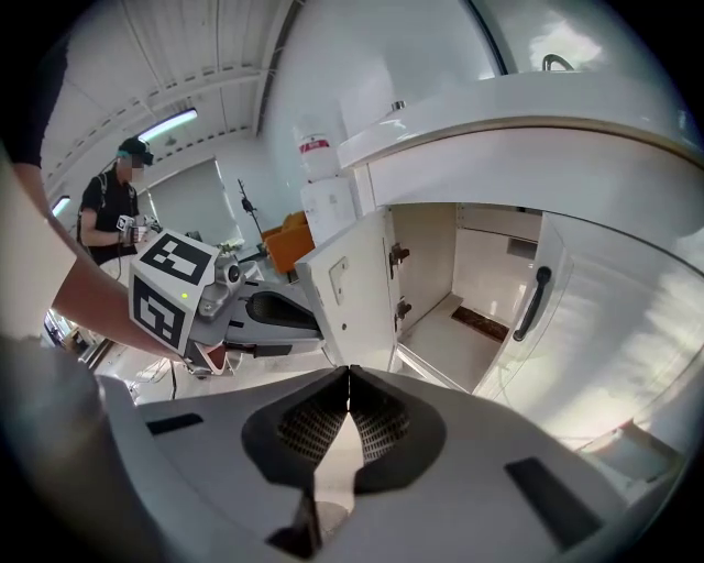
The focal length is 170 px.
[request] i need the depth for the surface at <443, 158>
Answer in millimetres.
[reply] 179 millimetres
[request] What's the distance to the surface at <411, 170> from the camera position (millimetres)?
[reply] 230 millimetres
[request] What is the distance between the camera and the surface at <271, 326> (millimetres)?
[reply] 151 millimetres
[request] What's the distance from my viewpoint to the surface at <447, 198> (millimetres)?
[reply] 207 millimetres
